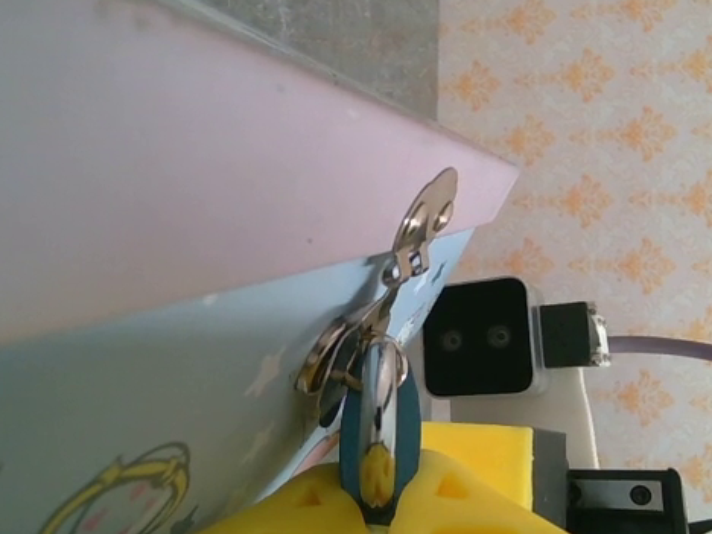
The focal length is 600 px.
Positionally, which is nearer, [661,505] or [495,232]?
[661,505]

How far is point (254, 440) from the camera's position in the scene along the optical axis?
8.2cm

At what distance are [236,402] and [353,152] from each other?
3.3 centimetres

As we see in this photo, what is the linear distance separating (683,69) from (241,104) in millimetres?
705

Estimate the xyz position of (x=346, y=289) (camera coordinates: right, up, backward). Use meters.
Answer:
(-0.001, -0.003, -0.086)

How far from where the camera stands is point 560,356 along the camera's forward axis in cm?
20.9

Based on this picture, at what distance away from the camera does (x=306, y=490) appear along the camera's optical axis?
0.266 ft

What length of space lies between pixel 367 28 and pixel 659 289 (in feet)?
1.346

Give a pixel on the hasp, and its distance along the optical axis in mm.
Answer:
[426, 219], 98 mm

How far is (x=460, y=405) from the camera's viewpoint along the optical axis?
0.712 feet

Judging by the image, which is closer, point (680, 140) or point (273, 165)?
point (273, 165)

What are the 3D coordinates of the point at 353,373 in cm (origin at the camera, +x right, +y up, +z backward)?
(0.0, -1.6, -9.0)

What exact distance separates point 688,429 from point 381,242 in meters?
0.646

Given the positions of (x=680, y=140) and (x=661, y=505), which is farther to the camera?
(x=680, y=140)

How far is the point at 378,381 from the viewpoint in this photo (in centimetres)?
8.4

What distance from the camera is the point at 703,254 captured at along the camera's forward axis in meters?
0.611

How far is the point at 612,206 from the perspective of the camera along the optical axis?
645 mm

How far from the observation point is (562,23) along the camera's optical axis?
67.3 centimetres
